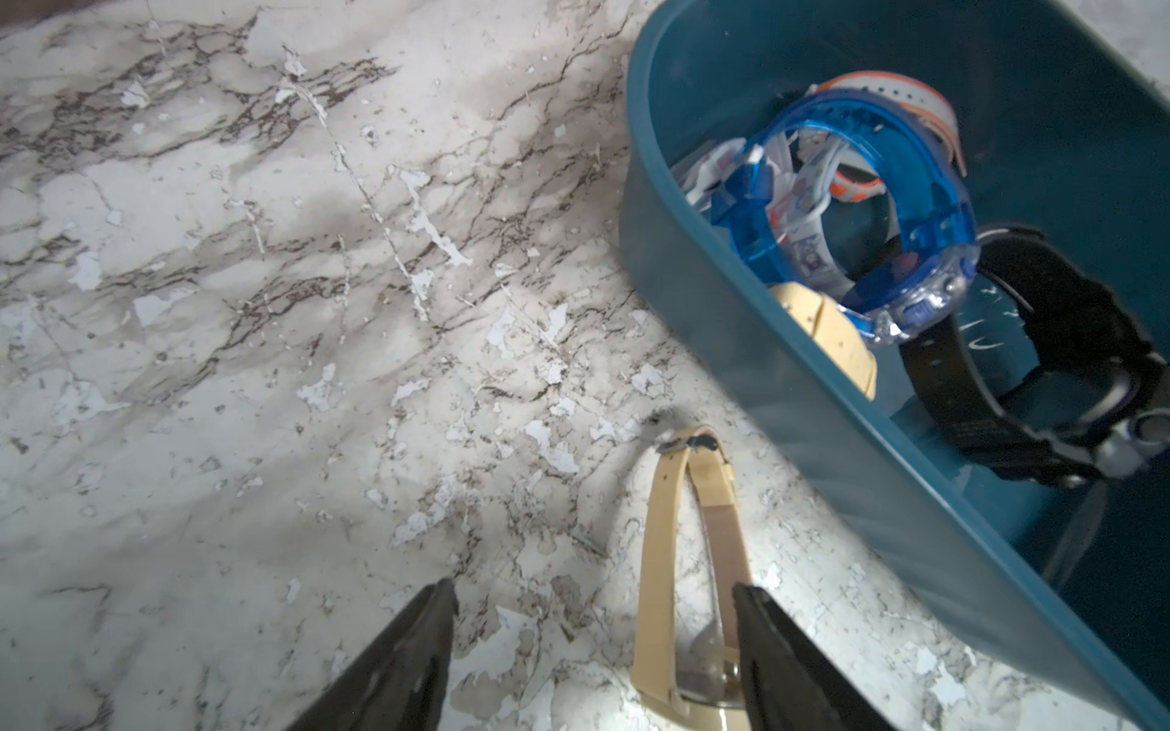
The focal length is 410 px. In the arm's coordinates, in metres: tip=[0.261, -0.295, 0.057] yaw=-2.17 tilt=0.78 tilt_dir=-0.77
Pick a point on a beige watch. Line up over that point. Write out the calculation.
Beige watch: at (658, 569)
Going straight down, the gripper lands at: (569, 574)
Gap right in the image ≈ 0.023 m
Gap up in the image ≈ 0.004 m
Image right, in the arm's axes = (cos(yaw), sin(yaw)) = (cos(-2.17), sin(-2.17)) = (-0.564, -0.826)
Image up, in the arm's axes = (-sin(yaw), cos(yaw)) = (0.826, -0.564)
Move = gap right × image right + gap up × image up = 0.023 × (-0.564, -0.826) + 0.004 × (0.826, -0.564) = (-0.010, -0.021) m
Goal = tip + move = (0.261, -0.295) + (-0.010, -0.021) = (0.251, -0.316) m
Length of the move = √((-0.010)² + (-0.021)²) = 0.023 m
Lined up before moving (within 0.02 m)? 0.023 ≥ 0.02, so no
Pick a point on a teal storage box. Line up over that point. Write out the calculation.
Teal storage box: at (792, 391)
Going straight down, the gripper lands at: (569, 574)
Gap right in the image ≈ 0.054 m
Gap up in the image ≈ 0.047 m
Image right, in the arm's axes = (cos(yaw), sin(yaw)) = (cos(-2.17), sin(-2.17)) = (-0.564, -0.826)
Image up, in the arm's axes = (-sin(yaw), cos(yaw)) = (0.826, -0.564)
Move = gap right × image right + gap up × image up = 0.054 × (-0.564, -0.826) + 0.047 × (0.826, -0.564) = (0.008, -0.071) m
Goal = tip + move = (0.261, -0.295) + (0.008, -0.071) = (0.269, -0.366) m
Length of the move = √(0.008² + (-0.071)²) = 0.071 m
Lined up before moving (within 0.02 m)? 0.071 ≥ 0.02, so no
